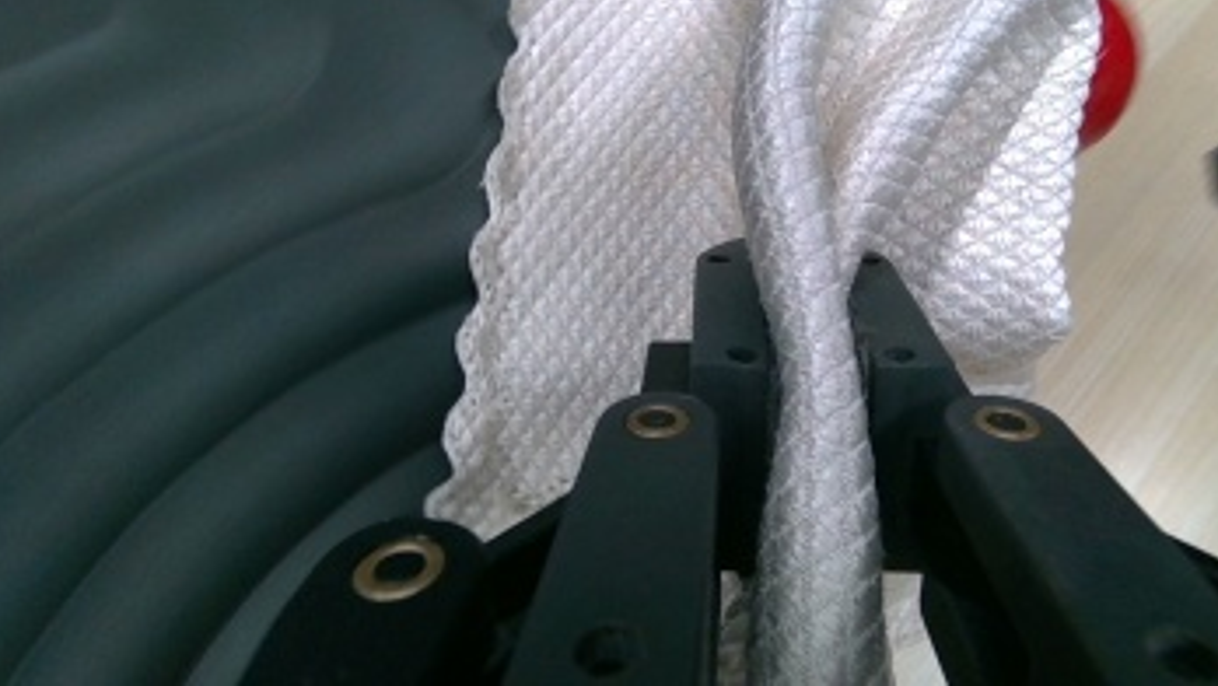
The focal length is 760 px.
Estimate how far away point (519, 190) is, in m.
0.161
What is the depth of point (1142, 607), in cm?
4.9
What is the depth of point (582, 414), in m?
0.150
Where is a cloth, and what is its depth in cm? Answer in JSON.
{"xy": [803, 110], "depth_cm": 9.8}
